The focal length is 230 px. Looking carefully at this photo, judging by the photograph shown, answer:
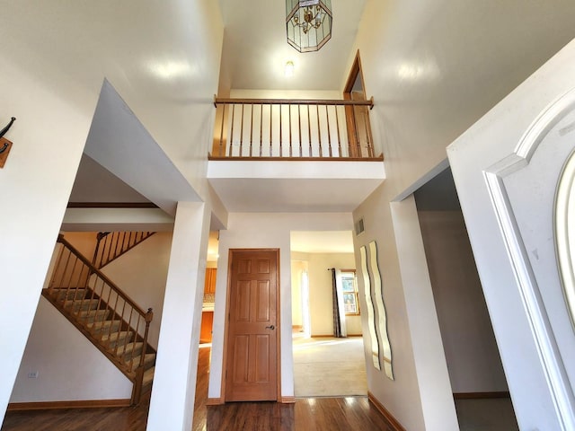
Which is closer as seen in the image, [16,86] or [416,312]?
[16,86]

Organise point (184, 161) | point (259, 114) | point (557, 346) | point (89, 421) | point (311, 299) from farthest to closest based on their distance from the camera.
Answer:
point (311, 299), point (259, 114), point (89, 421), point (184, 161), point (557, 346)

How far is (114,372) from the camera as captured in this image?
338cm

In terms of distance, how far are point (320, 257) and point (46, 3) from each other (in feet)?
27.6

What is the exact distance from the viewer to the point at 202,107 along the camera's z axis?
258 centimetres

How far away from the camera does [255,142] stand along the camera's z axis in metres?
4.58

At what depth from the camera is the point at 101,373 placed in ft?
11.0

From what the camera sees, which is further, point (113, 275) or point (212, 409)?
point (113, 275)

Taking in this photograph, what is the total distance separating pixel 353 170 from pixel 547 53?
1.77 m

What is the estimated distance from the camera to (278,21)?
3775 millimetres

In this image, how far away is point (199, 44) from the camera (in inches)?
96.9

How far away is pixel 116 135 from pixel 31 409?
14.1 ft

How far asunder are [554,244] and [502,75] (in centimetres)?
114

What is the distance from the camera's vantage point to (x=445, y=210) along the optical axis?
3809mm

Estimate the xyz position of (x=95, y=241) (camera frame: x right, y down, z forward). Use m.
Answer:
(-4.33, 0.58, 5.30)

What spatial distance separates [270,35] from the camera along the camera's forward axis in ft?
13.1

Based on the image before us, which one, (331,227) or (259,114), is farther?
(259,114)

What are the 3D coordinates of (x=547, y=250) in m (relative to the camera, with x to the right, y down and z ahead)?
(0.78, 0.10, 0.70)

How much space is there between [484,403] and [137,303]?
614 centimetres

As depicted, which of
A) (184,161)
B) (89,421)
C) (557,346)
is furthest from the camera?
(89,421)

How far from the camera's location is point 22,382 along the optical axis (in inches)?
128

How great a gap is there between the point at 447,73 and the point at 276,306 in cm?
337

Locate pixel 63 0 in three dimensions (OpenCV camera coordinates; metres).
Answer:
(-0.83, -0.80, 0.87)
